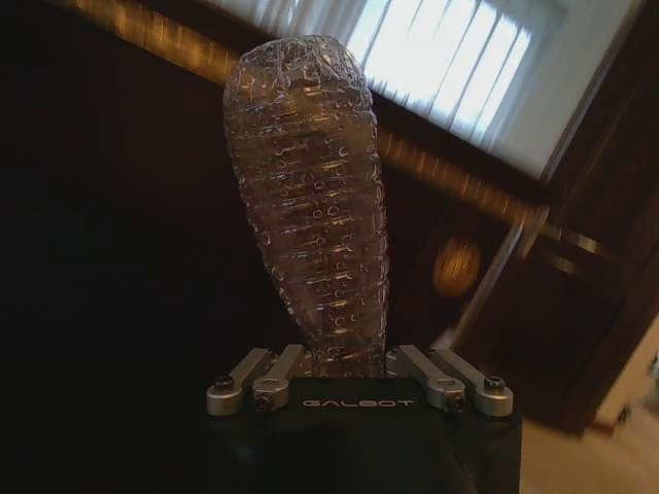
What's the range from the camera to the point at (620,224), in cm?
170.0 cm

